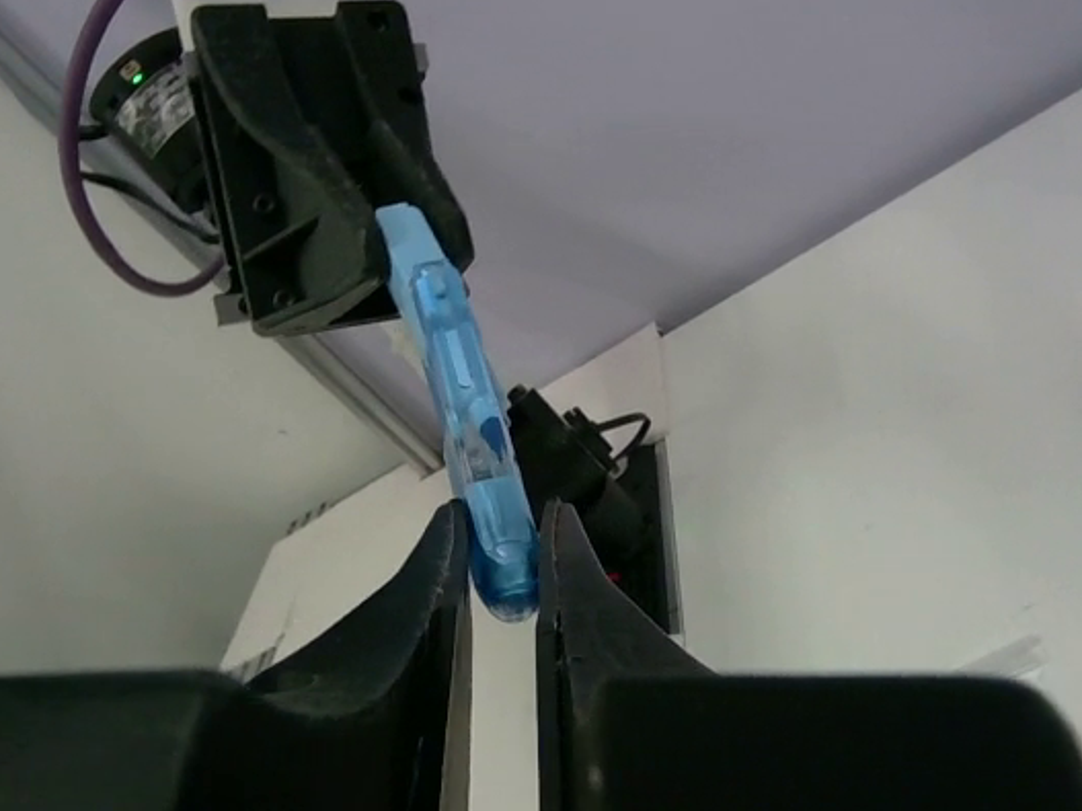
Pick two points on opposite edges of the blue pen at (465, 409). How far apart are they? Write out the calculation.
Real span ~ 1.3 cm
Endpoints: (441, 417), (502, 399)
Apparent span = sqrt((502 - 441)**2 + (417 - 399)**2) = 64 px
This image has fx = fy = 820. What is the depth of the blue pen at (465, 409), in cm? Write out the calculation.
Distance = focal length * real span / apparent span = 820 * 1.3 / 64 = 16.7 cm
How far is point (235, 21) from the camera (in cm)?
24.7
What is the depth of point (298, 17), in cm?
26.1
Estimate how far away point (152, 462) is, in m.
1.080
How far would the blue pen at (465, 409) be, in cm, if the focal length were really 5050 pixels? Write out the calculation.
Distance = focal length * real span / apparent span = 5050 * 1.3 / 64 = 102.6 cm
